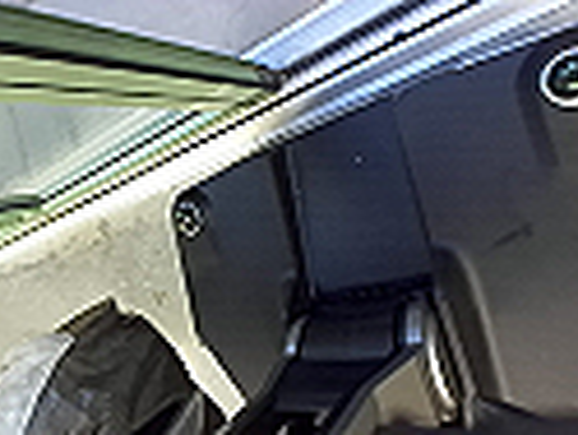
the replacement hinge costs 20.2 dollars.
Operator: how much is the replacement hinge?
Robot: it costs 20.2 dollars.
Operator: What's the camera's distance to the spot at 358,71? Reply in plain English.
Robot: From where the picture was taken, the spot at 358,71 is about 30 inches away.
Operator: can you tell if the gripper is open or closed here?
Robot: no, it isn't clear from this photo whether the gripper is open or closed.
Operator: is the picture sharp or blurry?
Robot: it's pretty blurry and looks low resolution.
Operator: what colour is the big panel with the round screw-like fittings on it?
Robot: it's a dark grey, nearly black.
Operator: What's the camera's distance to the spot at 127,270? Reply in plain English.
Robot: The camera sees the spot at 127,270 at a depth of 50 inches.
